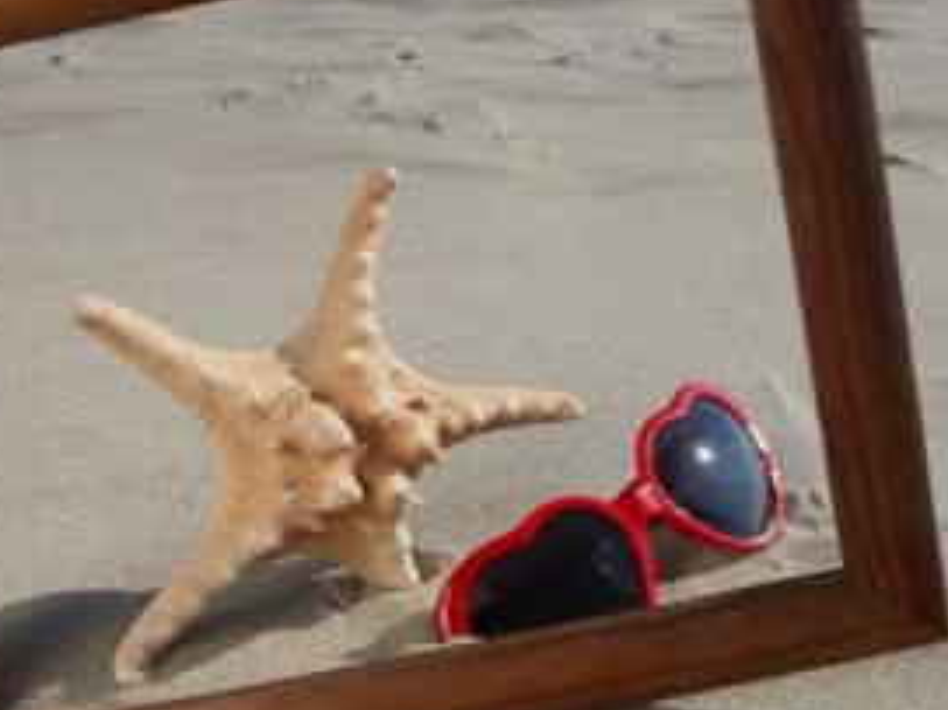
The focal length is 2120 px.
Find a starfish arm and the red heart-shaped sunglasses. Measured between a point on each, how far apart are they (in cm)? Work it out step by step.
Starfish arm: pixel (351, 309), depth ≈ 75.8 cm
Red heart-shaped sunglasses: pixel (617, 529), depth ≈ 76.4 cm
Offset in the image plane ≈ 12.4 cm
Depth offset = 76.4 - 75.8 = 0.6 cm
Straight-line distance = √(offset in the image plane² + depth offset²) = √(12.4² + 0.6²) = 12.4 cm
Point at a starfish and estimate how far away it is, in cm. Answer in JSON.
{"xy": [309, 435], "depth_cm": 74.3}
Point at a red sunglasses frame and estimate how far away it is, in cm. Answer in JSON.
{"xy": [624, 512], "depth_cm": 78.1}
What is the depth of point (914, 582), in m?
0.643
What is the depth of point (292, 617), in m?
0.784
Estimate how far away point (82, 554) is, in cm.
85.0
